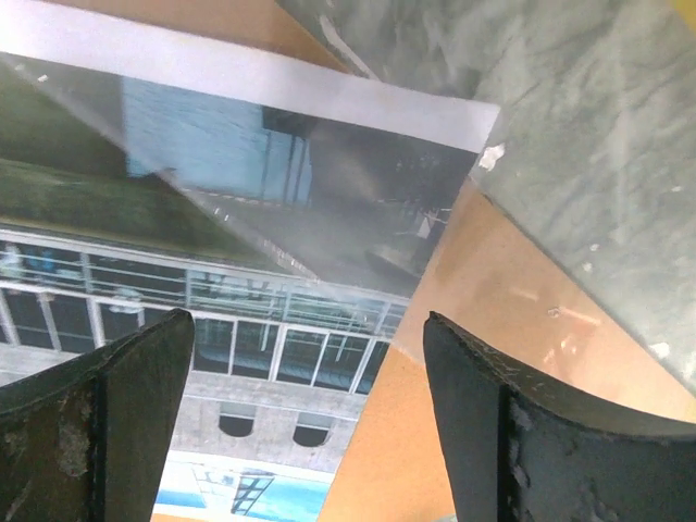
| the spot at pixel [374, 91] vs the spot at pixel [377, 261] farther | The spot at pixel [377, 261] |
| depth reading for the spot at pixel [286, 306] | 6.9 in |
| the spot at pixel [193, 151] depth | 5.2 in |
